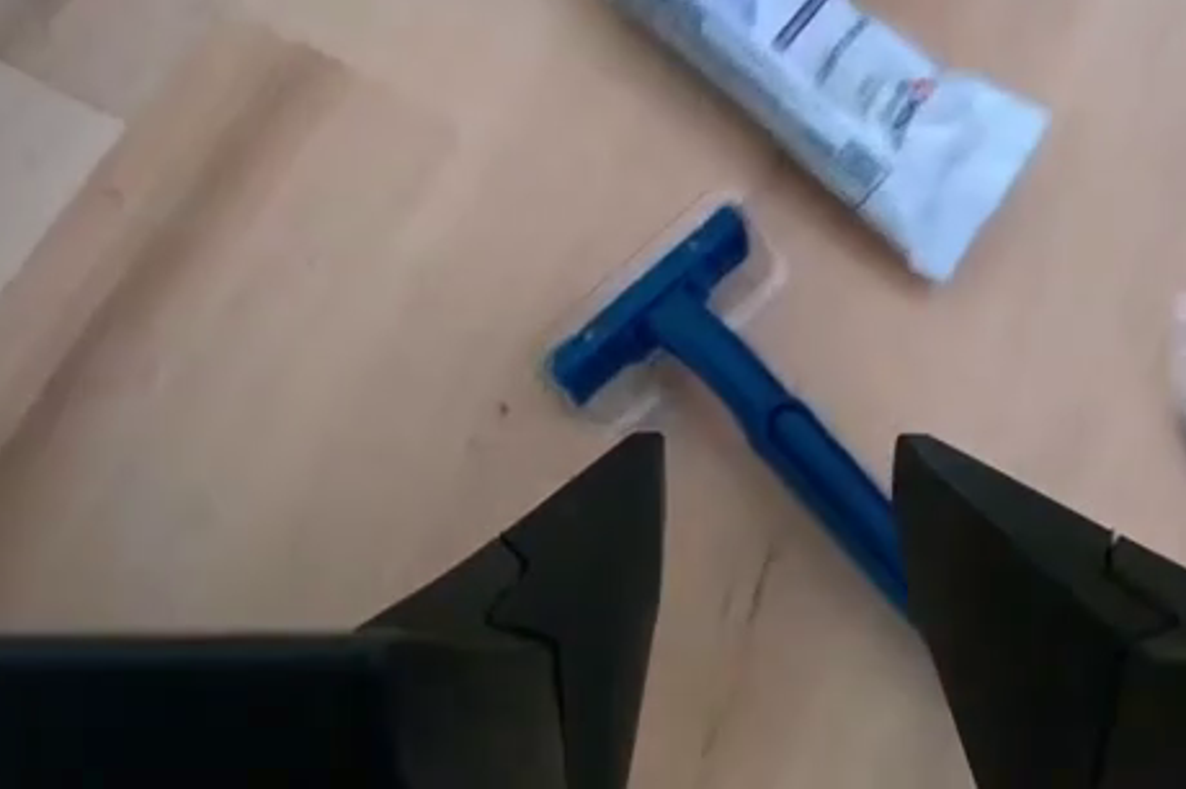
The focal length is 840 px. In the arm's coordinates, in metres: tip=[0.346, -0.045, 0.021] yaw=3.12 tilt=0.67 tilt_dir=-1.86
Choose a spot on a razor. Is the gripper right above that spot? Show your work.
Razor: pixel (741, 367)
Spot straight below the gripper: (734, 500)
Error right in the picture: about -0.002 m
Error up in the picture: about 0.019 m
Picture right, in the arm's axes = (cos(yaw), sin(yaw)) = (cos(3.12), sin(3.12)) = (-1.000, 0.022)
Picture up, in the arm's axes = (-sin(yaw), cos(yaw)) = (-0.022, -1.000)
Move = error right * picture right + error up * picture up = -0.002 * (-1.000, 0.022) + 0.019 * (-0.022, -1.000) = (0.002, -0.019) m
New position = tip + move = (0.346, -0.045) + (0.002, -0.019) = (0.348, -0.064) m
Length of the move = sqrt(0.002^2 + (-0.019)^2) = 0.019 m
Lined up (within 0.02 m)? 0.019 < 0.02, so yes
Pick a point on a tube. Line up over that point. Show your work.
Tube: pixel (774, 19)
Spot straight below the gripper: (734, 500)
Error right in the picture: about 0.002 m
Error up in the picture: about 0.076 m
Picture right, in the arm's axes = (cos(yaw), sin(yaw)) = (cos(3.12), sin(3.12)) = (-1.000, 0.022)
Picture up, in the arm's axes = (-sin(yaw), cos(yaw)) = (-0.022, -1.000)
Move = error right * picture right + error up * picture up = 0.002 * (-1.000, 0.022) + 0.076 * (-0.022, -1.000) = (-0.004, -0.076) m
New position = tip + move = (0.346, -0.045) + (-0.004, -0.076) = (0.342, -0.121) m
Length of the move = sqrt((-0.004)^2 + (-0.076)^2) = 0.076 m
Already lined up (within 0.02 m)? 0.076 >= 0.02, so no
